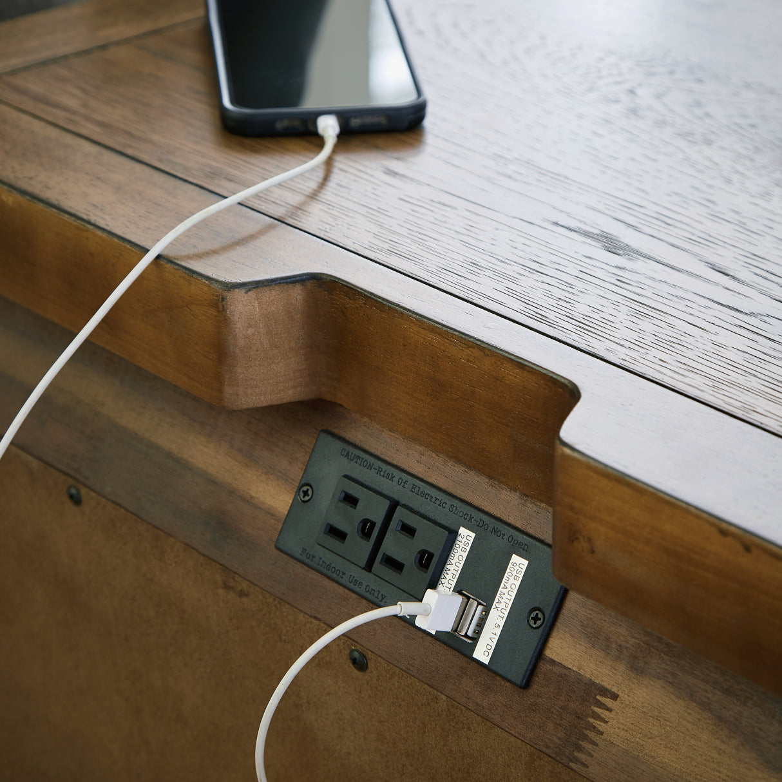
the white usb connector in port seen at <453, 614> width across:
1.7 cm
larger of pair the usb port seen at <469, 617> and the usb output label seen at <500, 609>:
the usb output label
true width of the usb output label seen at <500, 609>:
0.8 cm
required jaw opening for the white usb plug connector seen at <440, 610>:
1.7 cm
